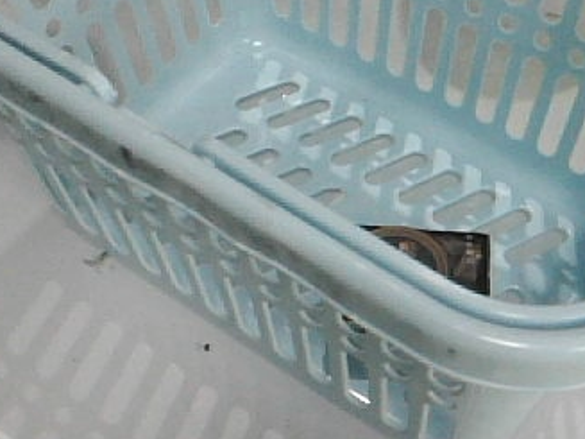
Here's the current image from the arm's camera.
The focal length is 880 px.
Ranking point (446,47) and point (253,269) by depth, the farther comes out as point (446,47).
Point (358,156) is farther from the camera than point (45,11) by 7.2cm.
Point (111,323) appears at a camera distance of 43.3cm.
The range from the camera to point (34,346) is 42.8cm.
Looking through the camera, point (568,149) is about 43.5cm away.
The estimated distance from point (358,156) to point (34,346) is 18.9cm.
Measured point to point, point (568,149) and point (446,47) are 8.0cm apart.
